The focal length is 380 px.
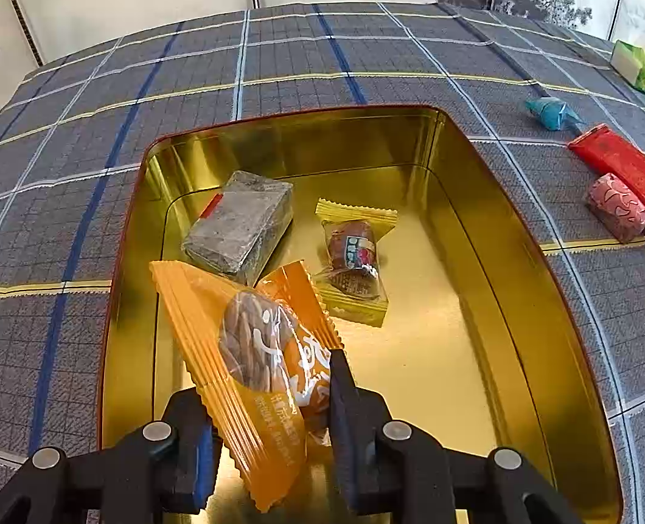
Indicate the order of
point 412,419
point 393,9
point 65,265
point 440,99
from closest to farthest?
point 412,419
point 65,265
point 440,99
point 393,9

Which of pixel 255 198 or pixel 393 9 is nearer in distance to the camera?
pixel 255 198

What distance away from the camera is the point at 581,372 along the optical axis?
0.115m

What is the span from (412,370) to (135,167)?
23.8 centimetres

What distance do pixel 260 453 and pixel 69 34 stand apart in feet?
2.830

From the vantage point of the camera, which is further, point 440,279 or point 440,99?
point 440,99

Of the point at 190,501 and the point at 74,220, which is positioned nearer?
the point at 190,501

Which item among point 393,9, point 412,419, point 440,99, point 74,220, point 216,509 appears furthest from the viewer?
point 393,9

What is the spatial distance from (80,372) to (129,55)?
1.458 feet

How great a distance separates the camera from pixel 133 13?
1.811 feet

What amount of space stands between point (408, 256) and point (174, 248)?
0.132 metres

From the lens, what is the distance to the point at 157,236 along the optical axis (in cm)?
18.6

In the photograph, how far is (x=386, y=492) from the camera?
65 millimetres

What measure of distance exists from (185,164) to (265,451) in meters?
0.175

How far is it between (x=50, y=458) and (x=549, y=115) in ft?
1.241

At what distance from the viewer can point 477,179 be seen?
0.599 feet

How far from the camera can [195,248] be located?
0.560 feet

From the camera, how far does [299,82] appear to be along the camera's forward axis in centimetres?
31.9

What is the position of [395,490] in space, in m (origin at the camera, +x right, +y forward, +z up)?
(0.016, 0.066, -0.047)

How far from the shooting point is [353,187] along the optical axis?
0.763 feet

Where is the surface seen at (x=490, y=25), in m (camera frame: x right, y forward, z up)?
(0.275, 0.459, 0.365)

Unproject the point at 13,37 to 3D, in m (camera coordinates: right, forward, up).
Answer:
(-0.661, 0.497, 0.509)

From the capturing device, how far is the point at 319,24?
1.392 ft
